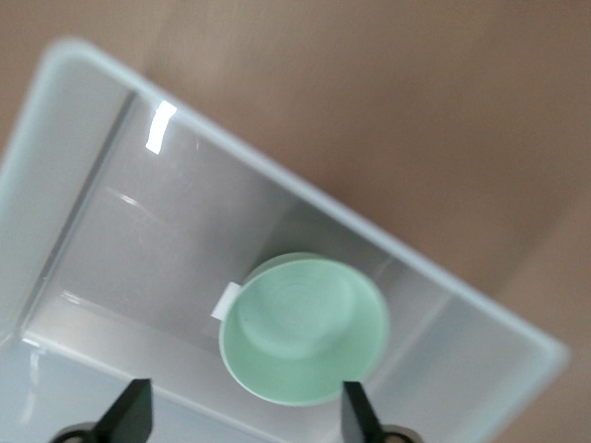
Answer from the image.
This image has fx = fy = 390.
[request] How far are the tips of the gripper jaws from the cup?
[reply] 16.6 centimeters
